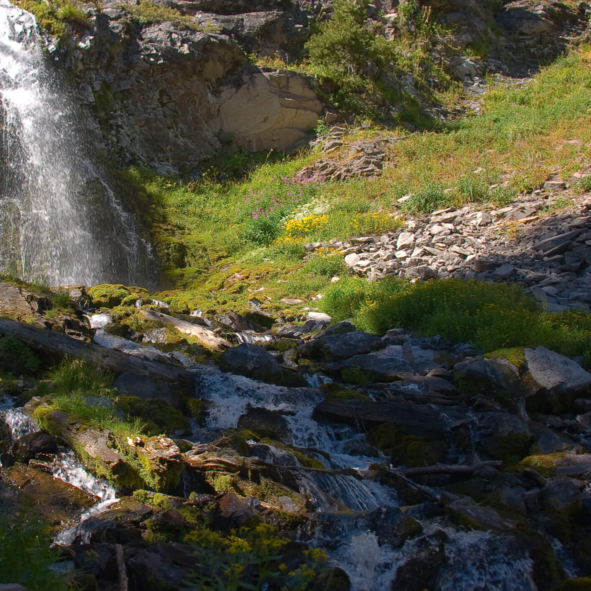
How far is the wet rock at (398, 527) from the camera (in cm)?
446.1
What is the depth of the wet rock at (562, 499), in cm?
493.0
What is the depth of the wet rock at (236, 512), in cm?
456.6
